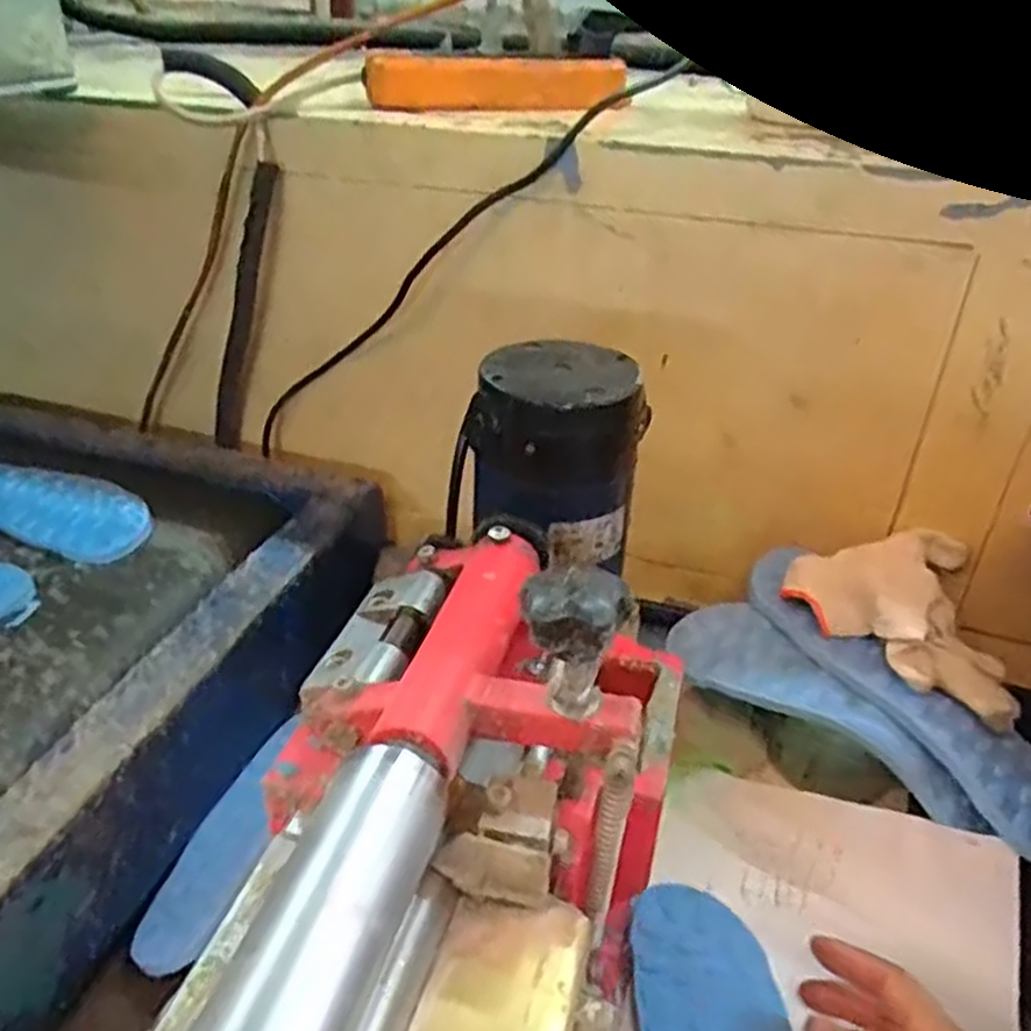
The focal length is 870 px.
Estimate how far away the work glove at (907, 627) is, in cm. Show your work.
Endpoints: (786, 572), (1020, 717)
True size ~ 17.7 cm
Size in the image = sqrt((1020 - 786)**2 + (717 - 572)**2) = 275 px
Distance = focal length * true size / size in the image = 870 * 17.7 / 275 = 56.0 cm
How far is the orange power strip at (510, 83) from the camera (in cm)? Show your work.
Endpoints: (364, 82), (625, 82)
True size ~ 18.9 cm
Size in the image = 625 - 364 = 261 px
Distance = focal length * true size / size in the image = 870 * 18.9 / 261 = 63.0 cm
